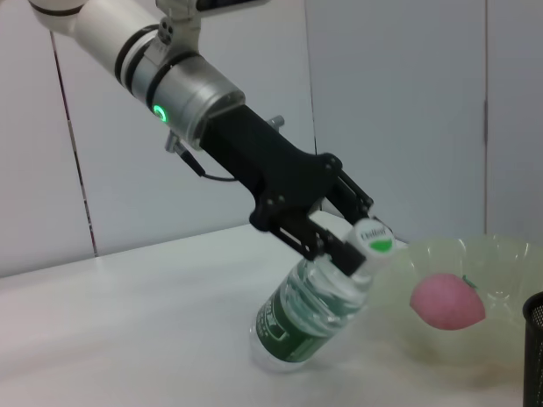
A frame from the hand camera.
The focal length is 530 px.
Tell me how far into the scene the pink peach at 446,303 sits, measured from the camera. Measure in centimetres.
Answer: 46.2 centimetres
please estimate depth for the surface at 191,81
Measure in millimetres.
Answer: 379 millimetres
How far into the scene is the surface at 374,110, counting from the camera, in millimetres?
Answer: 780 millimetres
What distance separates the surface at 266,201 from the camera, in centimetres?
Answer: 35.3 centimetres
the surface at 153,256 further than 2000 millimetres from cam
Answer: No
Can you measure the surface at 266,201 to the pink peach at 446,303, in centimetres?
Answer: 21.0 centimetres
